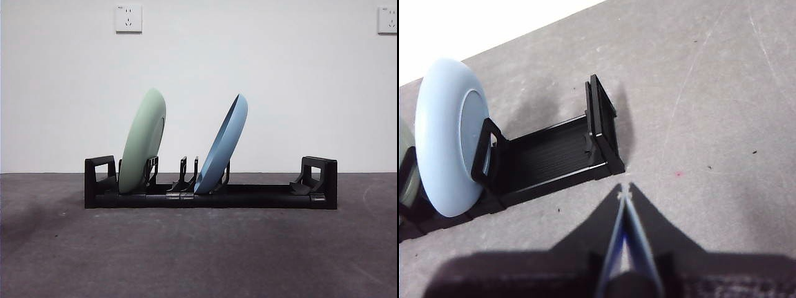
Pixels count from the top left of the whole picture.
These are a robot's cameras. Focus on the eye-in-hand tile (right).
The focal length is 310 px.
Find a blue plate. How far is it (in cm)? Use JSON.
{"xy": [447, 139], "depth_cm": 32.6}
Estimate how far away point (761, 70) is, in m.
0.43
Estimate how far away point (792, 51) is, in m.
0.44
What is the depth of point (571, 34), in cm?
69.4
